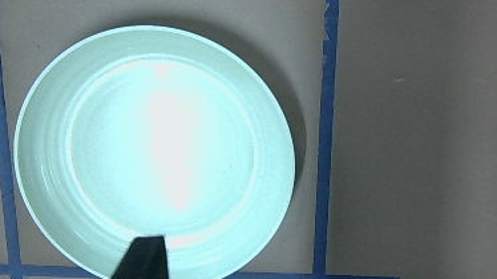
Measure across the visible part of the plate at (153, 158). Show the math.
True size ≈ 19.7 cm
Edges: (14, 132), (293, 179)
Size in pixels = √((293 - 14)² + (179 - 132)²) = 283 px
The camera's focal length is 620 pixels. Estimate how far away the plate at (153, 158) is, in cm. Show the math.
Depth = focal length · true size / size in pixels = 620 · 19.7 / 283 = 43.2 cm
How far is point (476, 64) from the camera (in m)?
0.444
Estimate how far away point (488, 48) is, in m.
0.441
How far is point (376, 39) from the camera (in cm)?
43.9
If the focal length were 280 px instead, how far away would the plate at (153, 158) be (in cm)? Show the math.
Depth = focal length · true size / size in pixels = 280 · 19.7 / 283 = 19.5 cm
